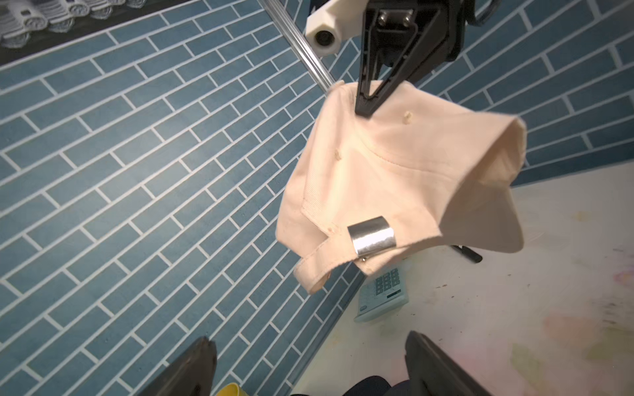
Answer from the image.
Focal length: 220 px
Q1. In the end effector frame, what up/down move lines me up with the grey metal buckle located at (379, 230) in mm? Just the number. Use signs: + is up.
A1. +16

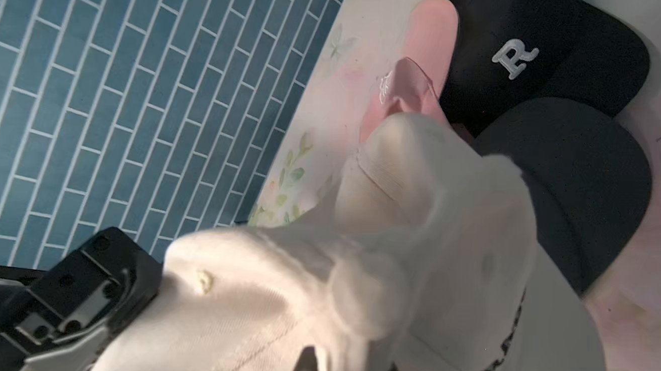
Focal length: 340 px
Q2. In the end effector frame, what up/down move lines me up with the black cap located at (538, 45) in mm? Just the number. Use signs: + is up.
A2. +38

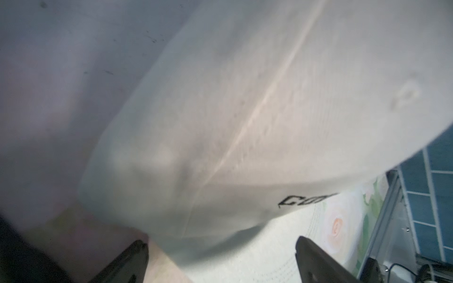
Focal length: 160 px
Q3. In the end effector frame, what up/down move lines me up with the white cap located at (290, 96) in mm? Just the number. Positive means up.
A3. +80

